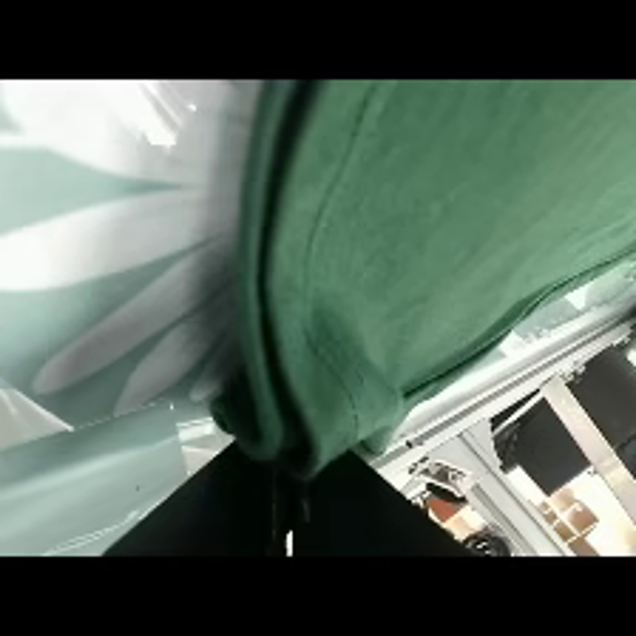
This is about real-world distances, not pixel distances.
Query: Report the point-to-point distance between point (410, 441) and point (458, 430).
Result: Best guess: 35 millimetres.
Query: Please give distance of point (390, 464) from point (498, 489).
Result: It's about 79 millimetres.
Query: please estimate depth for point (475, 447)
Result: Roughly 386 millimetres.
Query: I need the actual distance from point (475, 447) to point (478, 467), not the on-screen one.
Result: About 11 millimetres.
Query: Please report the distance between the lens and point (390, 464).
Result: Around 338 millimetres.
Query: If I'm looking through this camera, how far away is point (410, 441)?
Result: About 345 millimetres.
